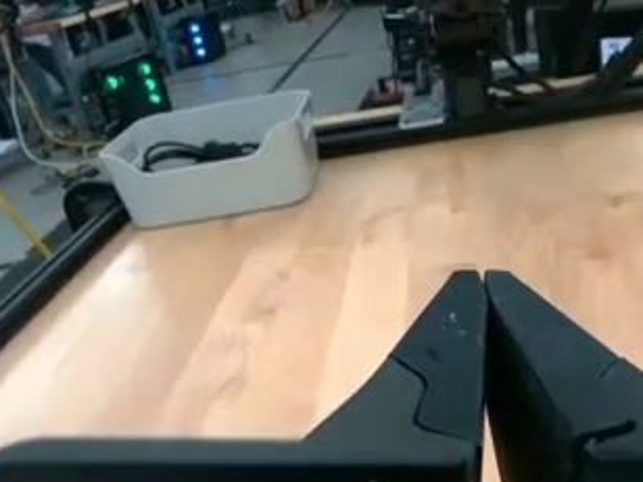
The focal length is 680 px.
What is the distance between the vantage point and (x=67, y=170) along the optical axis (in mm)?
4146

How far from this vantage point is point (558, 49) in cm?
101.3

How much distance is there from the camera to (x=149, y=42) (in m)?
5.216

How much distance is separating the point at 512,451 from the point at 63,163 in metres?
4.483

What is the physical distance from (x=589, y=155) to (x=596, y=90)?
0.127 m

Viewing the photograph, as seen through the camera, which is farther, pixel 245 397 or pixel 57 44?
pixel 57 44

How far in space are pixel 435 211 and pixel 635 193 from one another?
0.163m

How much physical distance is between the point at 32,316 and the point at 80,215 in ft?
0.659

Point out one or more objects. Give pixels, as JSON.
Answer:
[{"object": "cables", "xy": [188, 153]}]

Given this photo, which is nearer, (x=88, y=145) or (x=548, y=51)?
(x=548, y=51)

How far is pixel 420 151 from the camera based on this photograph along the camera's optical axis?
28.06 inches

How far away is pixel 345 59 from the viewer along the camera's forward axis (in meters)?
5.035

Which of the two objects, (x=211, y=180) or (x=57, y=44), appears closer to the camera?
(x=211, y=180)

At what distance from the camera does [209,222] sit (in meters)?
0.665

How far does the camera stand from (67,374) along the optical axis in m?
0.474

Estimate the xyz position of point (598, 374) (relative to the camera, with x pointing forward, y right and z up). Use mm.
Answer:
(68, 29, -14)

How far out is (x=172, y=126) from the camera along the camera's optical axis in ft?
2.460

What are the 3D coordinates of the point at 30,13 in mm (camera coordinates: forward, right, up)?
(4488, -1836, 1458)
